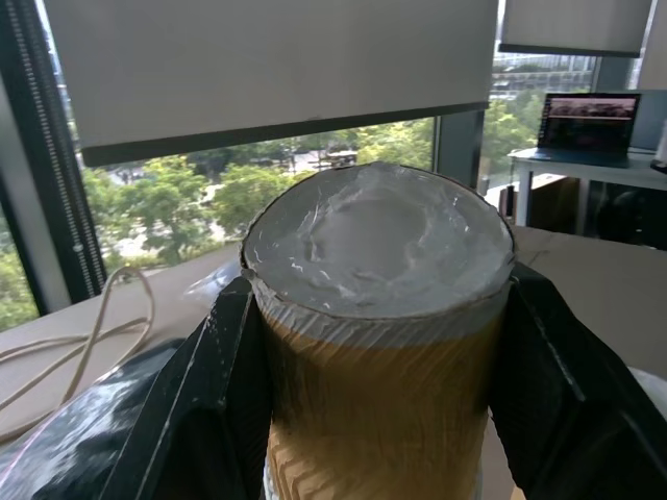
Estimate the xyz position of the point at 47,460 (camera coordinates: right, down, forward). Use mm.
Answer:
(-153, 110, 214)

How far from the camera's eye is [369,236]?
8.0 centimetres

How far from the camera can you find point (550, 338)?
64 mm

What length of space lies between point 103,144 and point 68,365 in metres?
0.36

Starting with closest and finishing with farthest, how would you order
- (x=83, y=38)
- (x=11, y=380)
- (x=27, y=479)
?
(x=27, y=479) < (x=11, y=380) < (x=83, y=38)

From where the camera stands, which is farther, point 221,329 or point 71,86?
point 71,86

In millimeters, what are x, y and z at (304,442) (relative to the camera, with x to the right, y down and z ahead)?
(-6, 36, 78)

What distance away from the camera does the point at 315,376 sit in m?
0.07

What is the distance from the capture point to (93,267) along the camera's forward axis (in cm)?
72.6

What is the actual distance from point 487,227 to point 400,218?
0.02 meters

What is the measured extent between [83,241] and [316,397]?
77.6 cm

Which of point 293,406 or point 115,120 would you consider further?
point 115,120

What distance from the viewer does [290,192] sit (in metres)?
0.09

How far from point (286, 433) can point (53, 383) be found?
34.7 centimetres

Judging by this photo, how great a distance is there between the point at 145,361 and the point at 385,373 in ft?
0.89

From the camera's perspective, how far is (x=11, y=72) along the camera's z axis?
0.59 metres

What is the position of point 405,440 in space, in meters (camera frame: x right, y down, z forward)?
(0.012, 0.033, 0.072)

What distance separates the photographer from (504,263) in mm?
72

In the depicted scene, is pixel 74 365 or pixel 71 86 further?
pixel 71 86

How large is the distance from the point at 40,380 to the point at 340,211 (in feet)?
1.24

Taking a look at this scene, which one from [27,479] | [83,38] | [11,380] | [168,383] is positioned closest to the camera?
[168,383]

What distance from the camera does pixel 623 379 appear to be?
0.199 ft

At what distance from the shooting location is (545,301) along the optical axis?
0.07 m
